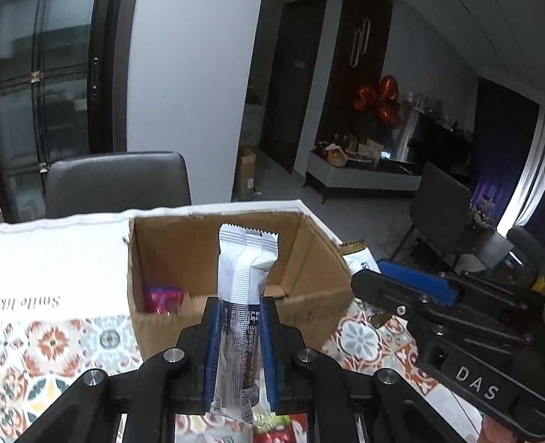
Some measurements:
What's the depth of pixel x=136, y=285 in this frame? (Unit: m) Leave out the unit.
0.238
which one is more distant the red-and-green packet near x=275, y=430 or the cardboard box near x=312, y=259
cardboard box
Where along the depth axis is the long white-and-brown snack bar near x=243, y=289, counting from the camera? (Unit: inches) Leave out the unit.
4.7
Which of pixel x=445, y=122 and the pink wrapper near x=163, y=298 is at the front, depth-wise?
pink wrapper near x=163, y=298
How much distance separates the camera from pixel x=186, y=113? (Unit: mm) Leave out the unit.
1190
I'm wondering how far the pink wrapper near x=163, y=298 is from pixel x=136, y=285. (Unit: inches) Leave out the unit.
3.9
